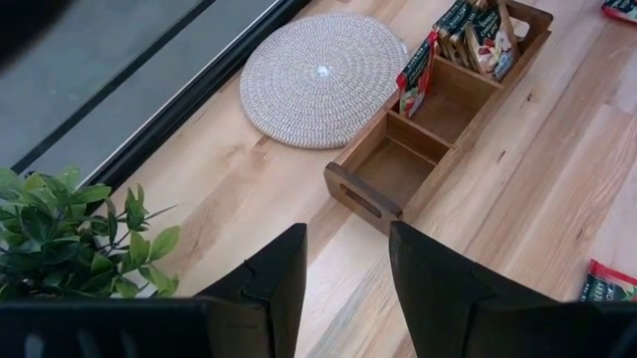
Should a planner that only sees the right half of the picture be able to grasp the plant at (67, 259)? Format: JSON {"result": "no"}
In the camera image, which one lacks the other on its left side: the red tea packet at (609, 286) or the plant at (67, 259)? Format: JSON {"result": "the plant"}
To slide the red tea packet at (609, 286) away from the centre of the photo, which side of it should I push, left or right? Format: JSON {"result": "left"}
